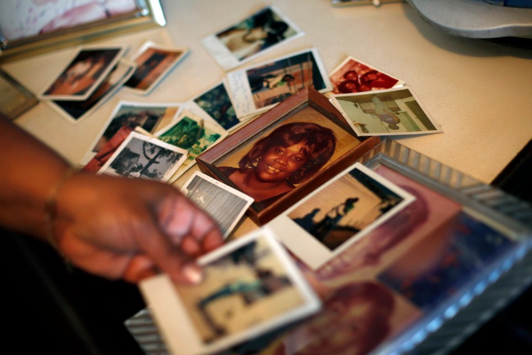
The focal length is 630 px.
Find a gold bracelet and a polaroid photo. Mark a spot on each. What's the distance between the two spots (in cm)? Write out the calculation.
Gold bracelet: pixel (53, 211), depth ≈ 45.9 cm
Polaroid photo: pixel (338, 214), depth ≈ 47.2 cm
Gap in the image plane ≈ 21.0 cm
Depth gap = 47.2 - 45.9 = 1.3 cm
Straight-line distance = sqrt(gap in the image plane^2 + depth gap^2) = sqrt(21.0^2 + 1.3^2) = 21.0 cm
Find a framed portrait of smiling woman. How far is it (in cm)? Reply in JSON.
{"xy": [286, 153], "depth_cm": 53.7}
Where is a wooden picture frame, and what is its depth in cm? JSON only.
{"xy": [274, 120], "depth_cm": 55.8}
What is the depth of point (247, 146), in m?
0.55
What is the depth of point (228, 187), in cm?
52.2
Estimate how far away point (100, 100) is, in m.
0.67
